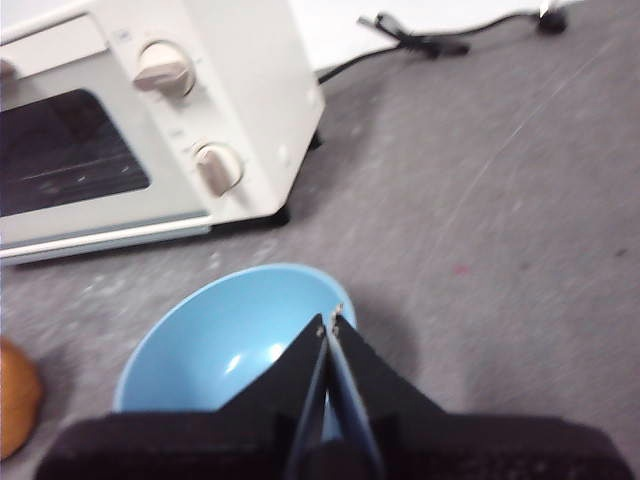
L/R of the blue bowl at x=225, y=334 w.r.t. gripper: Left.
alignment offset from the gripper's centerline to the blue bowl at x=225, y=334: 6.2 cm left and 8.2 cm down.
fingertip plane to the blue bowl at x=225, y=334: 12.1 cm.
